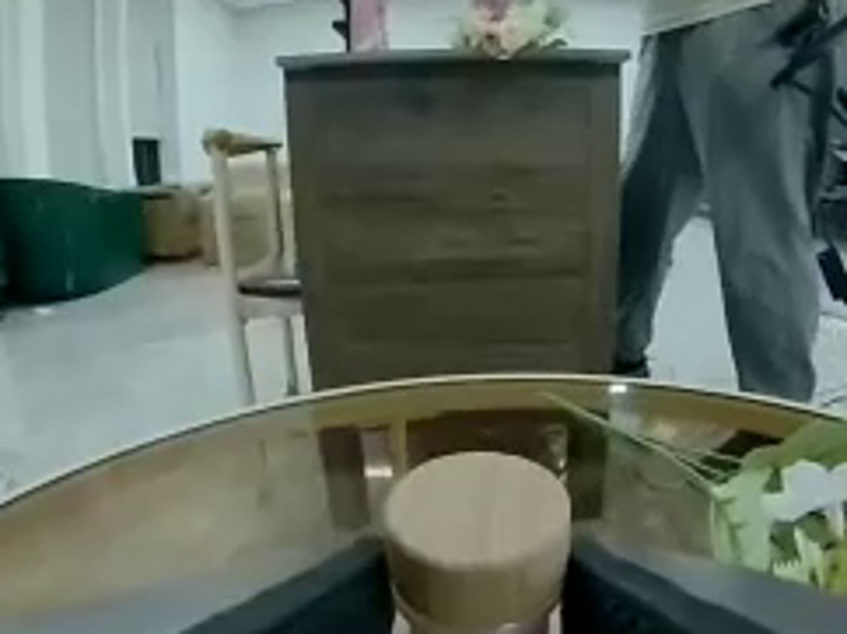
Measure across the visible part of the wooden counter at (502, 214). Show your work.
Physical span ≈ 45.2 cm
Endpoints: (294, 225), (616, 209)
Apparent span = √((616 - 294)² + (225 - 209)²) = 322 px
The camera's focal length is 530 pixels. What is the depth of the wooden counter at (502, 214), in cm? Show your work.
Distance = focal length · physical span / apparent span = 530 · 45.2 / 322 = 74.4 cm
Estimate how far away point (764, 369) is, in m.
0.877
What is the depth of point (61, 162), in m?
3.074
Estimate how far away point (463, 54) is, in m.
0.655
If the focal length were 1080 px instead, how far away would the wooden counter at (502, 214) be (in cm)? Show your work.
Distance = focal length · physical span / apparent span = 1080 · 45.2 / 322 = 151.6 cm
